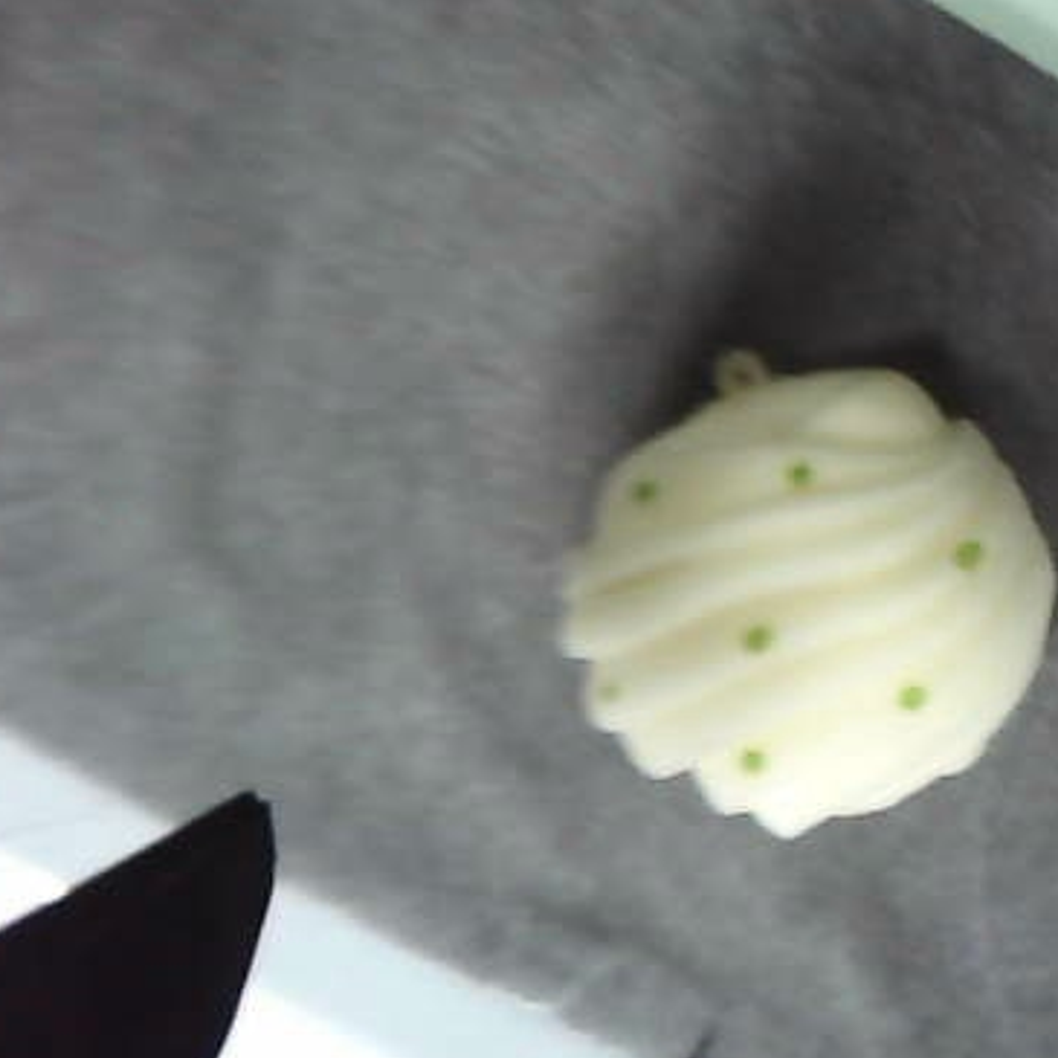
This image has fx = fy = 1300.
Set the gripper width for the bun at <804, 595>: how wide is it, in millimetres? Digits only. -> 54
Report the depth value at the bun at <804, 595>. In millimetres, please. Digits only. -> 143
